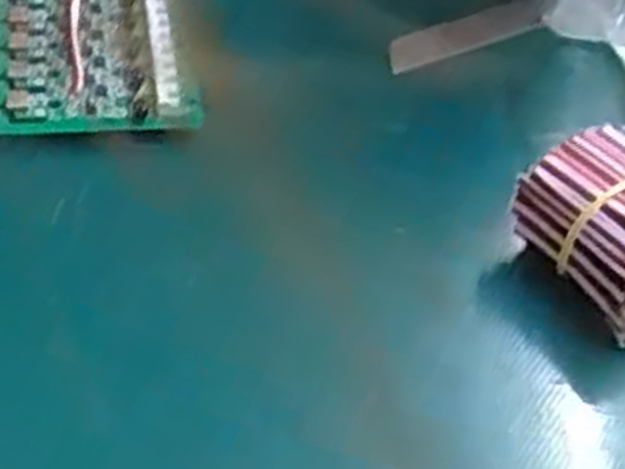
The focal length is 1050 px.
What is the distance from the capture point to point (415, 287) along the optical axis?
1.053 feet

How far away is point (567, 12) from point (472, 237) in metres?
0.094

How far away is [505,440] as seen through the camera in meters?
0.279

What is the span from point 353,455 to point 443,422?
0.092ft

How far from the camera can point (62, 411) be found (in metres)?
0.279

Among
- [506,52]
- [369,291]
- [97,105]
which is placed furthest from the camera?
[506,52]

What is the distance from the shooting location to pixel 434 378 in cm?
29.9

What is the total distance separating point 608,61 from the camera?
392 millimetres

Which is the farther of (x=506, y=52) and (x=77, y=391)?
(x=506, y=52)

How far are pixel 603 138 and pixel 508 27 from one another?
10.5cm

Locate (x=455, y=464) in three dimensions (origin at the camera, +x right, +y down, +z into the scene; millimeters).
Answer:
(37, 60, 275)

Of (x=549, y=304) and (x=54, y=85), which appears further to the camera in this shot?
(x=54, y=85)

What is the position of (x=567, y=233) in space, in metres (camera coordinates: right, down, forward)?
(0.072, 0.000, 0.302)

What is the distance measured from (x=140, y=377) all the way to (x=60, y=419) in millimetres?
26

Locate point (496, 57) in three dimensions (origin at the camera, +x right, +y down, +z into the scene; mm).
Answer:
(67, -65, 392)

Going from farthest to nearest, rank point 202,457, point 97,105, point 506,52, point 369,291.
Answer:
point 506,52
point 97,105
point 369,291
point 202,457

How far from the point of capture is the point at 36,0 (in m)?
0.383

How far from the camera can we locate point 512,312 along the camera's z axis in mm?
321

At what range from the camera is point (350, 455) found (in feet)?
0.902

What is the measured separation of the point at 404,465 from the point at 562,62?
0.180 metres

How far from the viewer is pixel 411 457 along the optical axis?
276 mm

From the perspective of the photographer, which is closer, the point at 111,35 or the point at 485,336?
the point at 485,336

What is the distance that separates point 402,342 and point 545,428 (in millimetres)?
48
